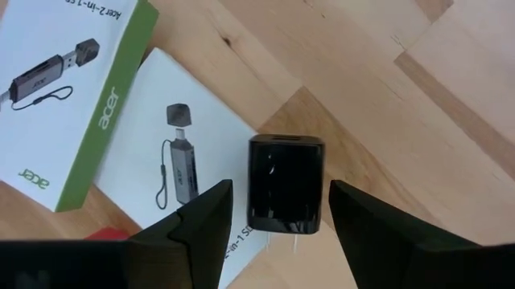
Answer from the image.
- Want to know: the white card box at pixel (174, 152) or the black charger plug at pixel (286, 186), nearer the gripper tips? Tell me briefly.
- The closer one is the black charger plug.
